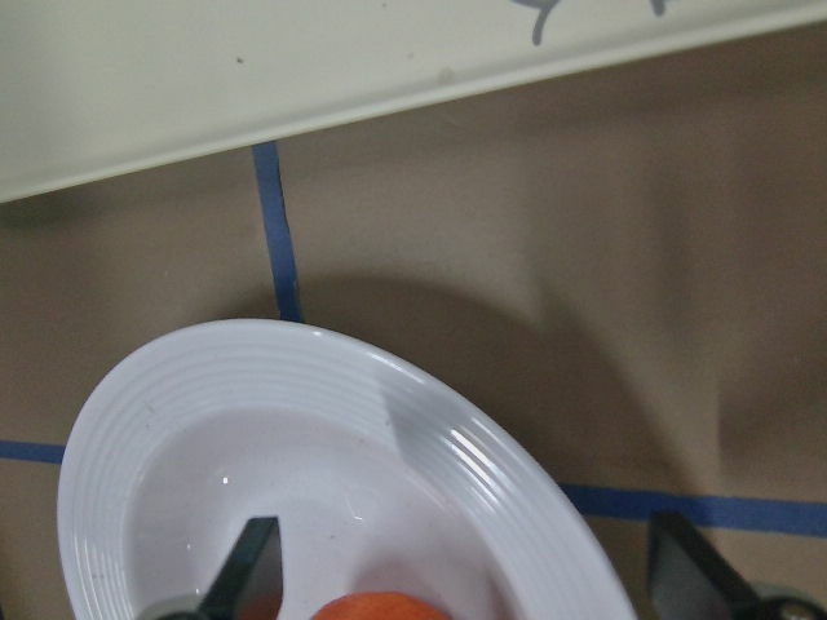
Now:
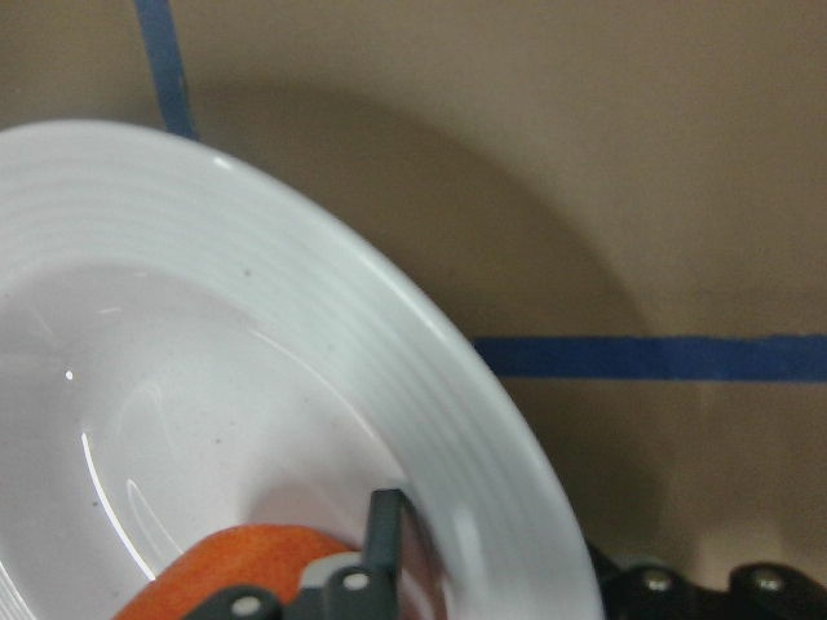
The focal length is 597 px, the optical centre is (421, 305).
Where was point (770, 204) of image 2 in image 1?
[705, 410]
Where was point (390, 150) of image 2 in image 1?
[443, 346]
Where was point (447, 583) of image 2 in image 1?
out of view
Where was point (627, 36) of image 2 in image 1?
[607, 294]
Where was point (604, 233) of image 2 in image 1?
[593, 417]
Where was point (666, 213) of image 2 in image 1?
[635, 408]
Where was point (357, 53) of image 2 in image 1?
[422, 280]
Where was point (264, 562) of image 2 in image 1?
out of view
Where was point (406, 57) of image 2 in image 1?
[457, 287]
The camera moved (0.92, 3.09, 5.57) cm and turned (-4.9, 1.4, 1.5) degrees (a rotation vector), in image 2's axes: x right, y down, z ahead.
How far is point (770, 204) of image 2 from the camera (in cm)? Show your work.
In image 1: (705, 410)
Lens distortion: small
Corrected for the turn = (705, 410) rotated by (4.9, -1.4, -1.5) degrees = (686, 350)
Disparity in y = 350 - 204 = 146 px
Pixels from centre = 350 - 305 = 45 px
Depth = (focal length * move down - pixels from centre * move ahead) / disparity = (597 * 3.09 - 45 * 5.57) / 146 = (1844.73 - 250.65) / 146 = 1594.08 / 146 = 10.9 cm
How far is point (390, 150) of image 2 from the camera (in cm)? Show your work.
In image 1: (443, 346)
Lens distortion: small
Corrected for the turn = (443, 346) rotated by (4.9, -1.4, -1.5) degrees = (429, 294)
Disparity in y = 294 - 150 = 144 px
Pixels from centre = 294 - 305 = -11 px
Depth = (focal length * move down - pixels from centre * move ahead) / disparity = (597 * 3.09 - (-11) * 5.57) / 144 = (1844.73 - (-61.27)) / 144 = 1906 / 144 = 13.2 cm
